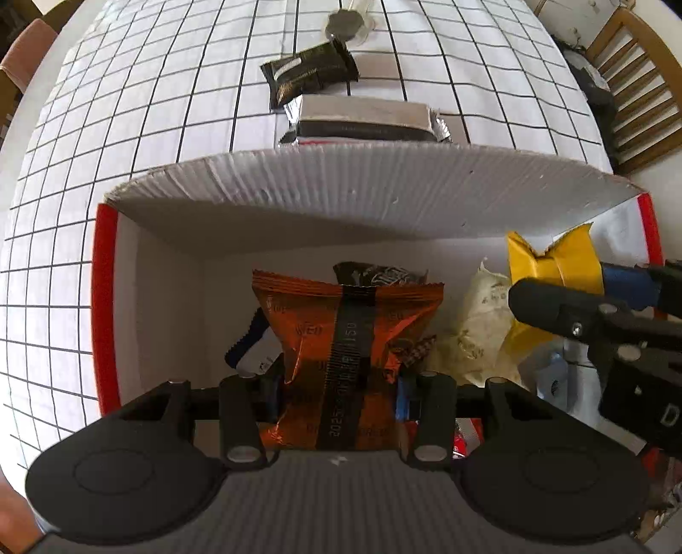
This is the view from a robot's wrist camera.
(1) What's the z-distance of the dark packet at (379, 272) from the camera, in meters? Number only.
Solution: 0.21
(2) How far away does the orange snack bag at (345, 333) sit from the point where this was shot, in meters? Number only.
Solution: 0.12
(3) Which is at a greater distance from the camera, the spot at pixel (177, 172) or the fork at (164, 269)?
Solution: No fork visible
